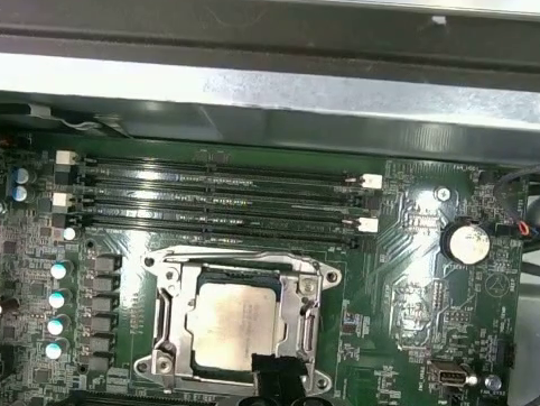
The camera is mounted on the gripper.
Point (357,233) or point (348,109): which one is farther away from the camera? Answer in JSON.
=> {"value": "point (357,233)"}
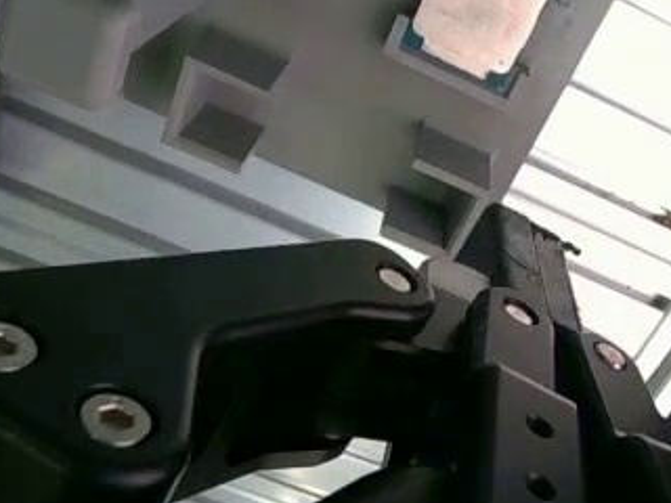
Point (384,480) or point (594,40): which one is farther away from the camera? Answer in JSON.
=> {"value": "point (594,40)"}
